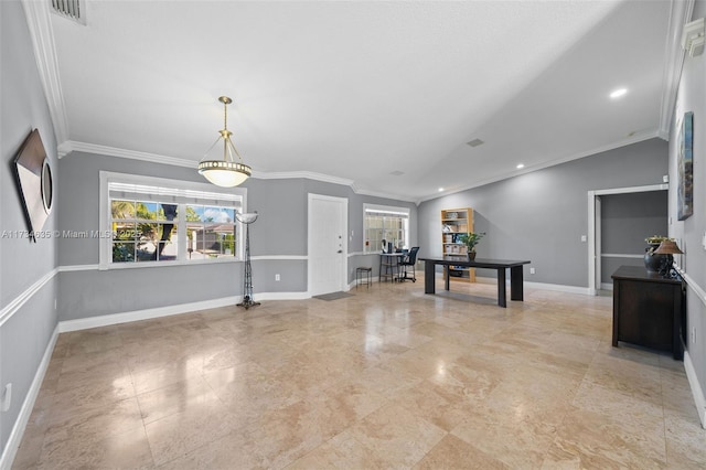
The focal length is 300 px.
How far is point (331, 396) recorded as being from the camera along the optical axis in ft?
7.48

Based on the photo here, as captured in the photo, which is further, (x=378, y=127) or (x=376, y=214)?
(x=376, y=214)

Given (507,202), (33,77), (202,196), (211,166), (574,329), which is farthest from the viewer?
(507,202)

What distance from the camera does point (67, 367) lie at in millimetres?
2809

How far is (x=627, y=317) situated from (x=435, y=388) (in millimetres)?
2421

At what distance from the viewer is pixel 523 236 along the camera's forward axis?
7.07m

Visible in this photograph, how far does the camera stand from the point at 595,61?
3.13m

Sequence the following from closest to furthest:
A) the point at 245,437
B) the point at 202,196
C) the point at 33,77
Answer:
the point at 245,437 → the point at 33,77 → the point at 202,196

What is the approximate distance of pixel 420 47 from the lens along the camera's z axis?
2725 millimetres

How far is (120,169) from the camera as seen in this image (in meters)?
4.30

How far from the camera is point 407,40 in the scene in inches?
103

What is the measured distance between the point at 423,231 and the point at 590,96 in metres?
5.86

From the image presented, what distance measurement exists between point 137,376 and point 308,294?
11.0 feet

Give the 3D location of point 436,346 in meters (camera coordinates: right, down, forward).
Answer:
(0.90, 1.21, 3.28)

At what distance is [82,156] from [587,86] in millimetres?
6464

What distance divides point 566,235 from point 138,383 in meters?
7.47

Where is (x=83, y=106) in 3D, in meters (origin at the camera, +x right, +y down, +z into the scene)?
(-2.81, -1.34, 3.15)

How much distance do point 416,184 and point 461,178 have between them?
1086 millimetres

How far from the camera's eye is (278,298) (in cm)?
572

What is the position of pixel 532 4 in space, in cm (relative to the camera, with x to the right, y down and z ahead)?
(143, -183, 241)

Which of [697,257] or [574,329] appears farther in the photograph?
[574,329]

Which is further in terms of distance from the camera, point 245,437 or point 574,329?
point 574,329

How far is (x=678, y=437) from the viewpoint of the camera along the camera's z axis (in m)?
1.82
